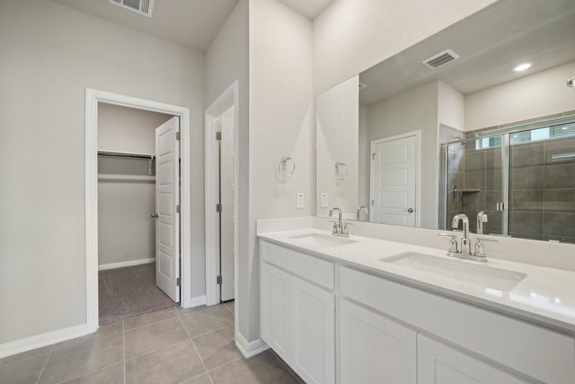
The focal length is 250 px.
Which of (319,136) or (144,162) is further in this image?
(144,162)

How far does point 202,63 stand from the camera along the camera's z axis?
2.79 metres

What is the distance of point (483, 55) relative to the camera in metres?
1.23

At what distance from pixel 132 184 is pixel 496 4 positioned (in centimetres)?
476

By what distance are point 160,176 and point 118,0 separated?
5.74ft

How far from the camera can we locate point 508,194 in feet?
3.75

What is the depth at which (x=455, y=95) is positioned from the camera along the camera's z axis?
133cm

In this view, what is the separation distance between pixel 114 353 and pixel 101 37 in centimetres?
271

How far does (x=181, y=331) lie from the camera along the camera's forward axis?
2.21 meters

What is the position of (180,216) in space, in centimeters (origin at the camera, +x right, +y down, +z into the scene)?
(-117, 26, 267)

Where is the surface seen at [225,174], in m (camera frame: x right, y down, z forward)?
(-0.71, -0.20, 2.81)

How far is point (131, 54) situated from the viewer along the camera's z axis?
2395 mm

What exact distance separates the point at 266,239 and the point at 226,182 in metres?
1.24

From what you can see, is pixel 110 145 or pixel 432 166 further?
pixel 110 145

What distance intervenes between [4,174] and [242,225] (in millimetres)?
1858

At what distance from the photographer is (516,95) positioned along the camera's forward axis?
1.13m

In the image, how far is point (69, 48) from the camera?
2.12 m

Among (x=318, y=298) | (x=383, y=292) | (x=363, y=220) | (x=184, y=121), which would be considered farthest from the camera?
(x=184, y=121)

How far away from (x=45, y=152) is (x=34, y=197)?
373mm

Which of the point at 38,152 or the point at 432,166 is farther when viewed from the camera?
the point at 38,152

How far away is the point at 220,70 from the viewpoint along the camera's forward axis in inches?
94.3

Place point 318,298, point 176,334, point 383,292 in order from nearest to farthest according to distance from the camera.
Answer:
point 383,292
point 318,298
point 176,334

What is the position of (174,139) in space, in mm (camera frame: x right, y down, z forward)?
(-1239, -572, 2695)
